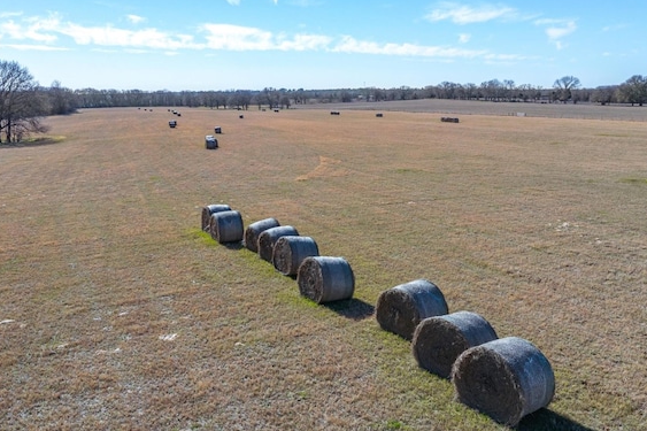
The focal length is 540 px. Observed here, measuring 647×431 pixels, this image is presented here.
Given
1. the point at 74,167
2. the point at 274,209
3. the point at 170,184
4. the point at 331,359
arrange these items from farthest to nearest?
1. the point at 74,167
2. the point at 170,184
3. the point at 274,209
4. the point at 331,359

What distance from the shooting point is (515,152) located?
39.1m

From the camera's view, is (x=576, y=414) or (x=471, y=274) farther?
(x=471, y=274)

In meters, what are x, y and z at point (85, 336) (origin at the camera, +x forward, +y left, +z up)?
(9.65, 4.21, -2.14)

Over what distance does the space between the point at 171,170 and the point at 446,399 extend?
27.6 metres

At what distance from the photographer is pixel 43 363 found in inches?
341

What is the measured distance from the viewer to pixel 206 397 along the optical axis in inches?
299

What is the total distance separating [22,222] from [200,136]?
4135 centimetres

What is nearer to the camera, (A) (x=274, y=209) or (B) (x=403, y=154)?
(A) (x=274, y=209)

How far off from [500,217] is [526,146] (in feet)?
91.2

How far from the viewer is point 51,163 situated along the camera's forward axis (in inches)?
1493

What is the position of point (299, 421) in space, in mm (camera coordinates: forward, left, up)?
(7012, 311, -2666)

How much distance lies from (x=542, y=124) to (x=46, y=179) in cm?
6238

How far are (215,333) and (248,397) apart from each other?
2.25 meters

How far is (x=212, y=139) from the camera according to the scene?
46250mm

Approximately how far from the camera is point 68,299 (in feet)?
37.7

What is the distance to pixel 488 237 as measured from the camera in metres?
15.9

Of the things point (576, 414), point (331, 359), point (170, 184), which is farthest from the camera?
point (170, 184)

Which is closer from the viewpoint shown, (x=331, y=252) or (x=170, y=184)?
(x=331, y=252)

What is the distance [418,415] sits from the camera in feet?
23.3

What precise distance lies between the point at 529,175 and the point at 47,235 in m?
22.4

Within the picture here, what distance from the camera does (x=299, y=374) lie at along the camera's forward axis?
26.9 feet

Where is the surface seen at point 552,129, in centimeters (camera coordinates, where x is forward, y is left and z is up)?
(6291, -2681, 1010)
